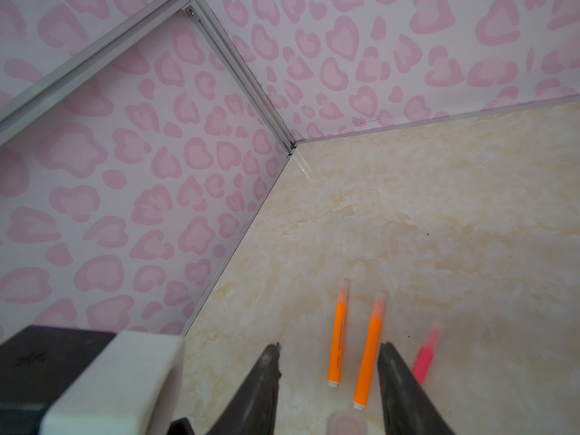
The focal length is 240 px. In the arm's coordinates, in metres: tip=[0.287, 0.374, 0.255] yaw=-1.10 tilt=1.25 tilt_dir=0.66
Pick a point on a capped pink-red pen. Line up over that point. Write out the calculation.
Capped pink-red pen: at (427, 353)
Where the gripper would land: (435, 416)
Error right in the picture ≈ 0.008 m (as if seen from straight overhead; perspective puts the point's pixel left of the landing spot)
Error up in the picture ≈ 0.052 m
Picture right, in the arm's axes = (cos(yaw), sin(yaw)) = (cos(-1.10), sin(-1.10)) = (0.454, -0.891)
Picture up, in the arm's axes = (-sin(yaw), cos(yaw)) = (0.891, 0.454)
Move = error right × picture right + error up × picture up = 0.008 × (0.454, -0.891) + 0.052 × (0.891, 0.454) = (0.050, 0.016) m
Goal = tip + move = (0.287, 0.374) + (0.050, 0.016) = (0.337, 0.390) m
Length of the move = √(0.050² + 0.016²) = 0.052 m
Lined up before moving (within 0.02 m)? 0.052 ≥ 0.02, so no
